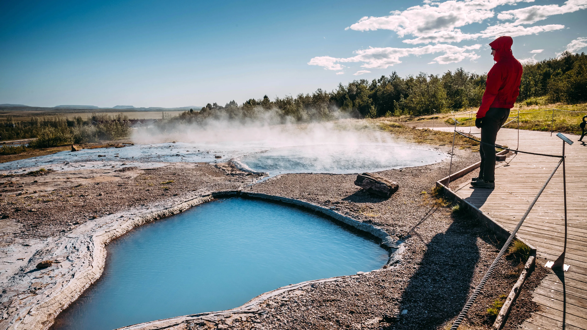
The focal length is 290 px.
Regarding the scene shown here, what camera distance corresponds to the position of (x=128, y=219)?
23.7 ft

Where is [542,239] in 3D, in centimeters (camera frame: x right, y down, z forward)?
(352, 106, 412)

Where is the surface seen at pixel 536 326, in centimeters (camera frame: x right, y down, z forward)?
(225, 149, 269)

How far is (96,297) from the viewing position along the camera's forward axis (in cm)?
464

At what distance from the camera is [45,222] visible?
23.0ft

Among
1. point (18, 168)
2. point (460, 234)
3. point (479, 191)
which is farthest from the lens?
point (18, 168)

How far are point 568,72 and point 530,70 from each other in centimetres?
1691

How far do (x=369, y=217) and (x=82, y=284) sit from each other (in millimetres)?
5610

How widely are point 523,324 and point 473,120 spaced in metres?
24.8

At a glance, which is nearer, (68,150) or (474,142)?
(474,142)

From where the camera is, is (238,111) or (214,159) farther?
(238,111)

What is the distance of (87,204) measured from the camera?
825 centimetres

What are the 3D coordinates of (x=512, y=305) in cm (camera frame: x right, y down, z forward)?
(226, 145, 301)

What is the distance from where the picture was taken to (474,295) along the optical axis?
104 inches

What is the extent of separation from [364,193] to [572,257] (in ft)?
16.3

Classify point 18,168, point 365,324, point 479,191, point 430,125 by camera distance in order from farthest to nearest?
point 430,125 > point 18,168 > point 479,191 > point 365,324

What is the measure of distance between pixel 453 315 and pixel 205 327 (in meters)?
2.91

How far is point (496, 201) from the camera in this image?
5.83 metres

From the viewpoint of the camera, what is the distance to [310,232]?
674 centimetres

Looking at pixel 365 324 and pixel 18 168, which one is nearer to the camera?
pixel 365 324

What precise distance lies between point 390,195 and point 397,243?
2.63 m

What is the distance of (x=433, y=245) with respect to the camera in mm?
5070

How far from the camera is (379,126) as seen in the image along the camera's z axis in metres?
24.6
